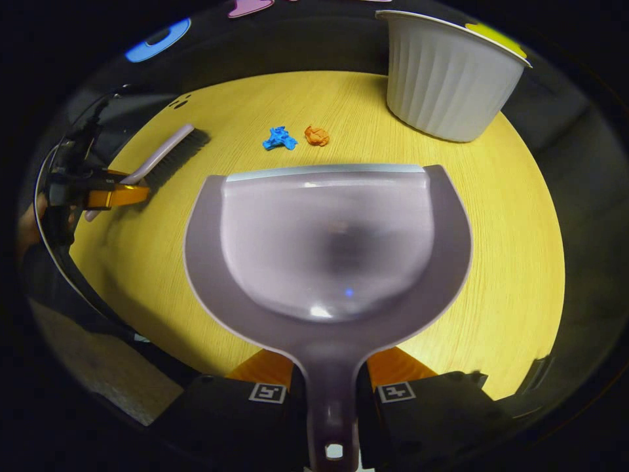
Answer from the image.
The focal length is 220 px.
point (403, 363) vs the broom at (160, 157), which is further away The broom at (160, 157) is deeper.
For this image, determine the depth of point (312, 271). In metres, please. The depth is 0.160 metres.
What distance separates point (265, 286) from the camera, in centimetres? It's about 15.5 centimetres away.
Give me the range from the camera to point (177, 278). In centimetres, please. Its depth is about 23.0 centimetres.
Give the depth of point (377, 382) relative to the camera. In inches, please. Its depth is about 2.8 inches.
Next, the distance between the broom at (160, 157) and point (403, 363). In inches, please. Looks like 15.5 inches.
